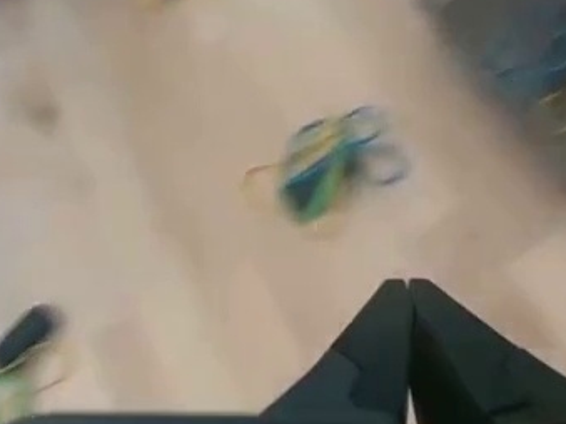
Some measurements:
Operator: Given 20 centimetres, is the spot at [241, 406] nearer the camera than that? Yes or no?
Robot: no
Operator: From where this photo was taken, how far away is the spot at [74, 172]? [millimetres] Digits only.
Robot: 477
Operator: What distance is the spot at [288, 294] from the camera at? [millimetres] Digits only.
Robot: 367
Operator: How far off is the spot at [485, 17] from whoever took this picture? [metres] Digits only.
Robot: 0.357
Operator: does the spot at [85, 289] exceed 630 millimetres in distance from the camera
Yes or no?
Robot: no
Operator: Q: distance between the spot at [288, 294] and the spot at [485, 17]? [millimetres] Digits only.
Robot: 231
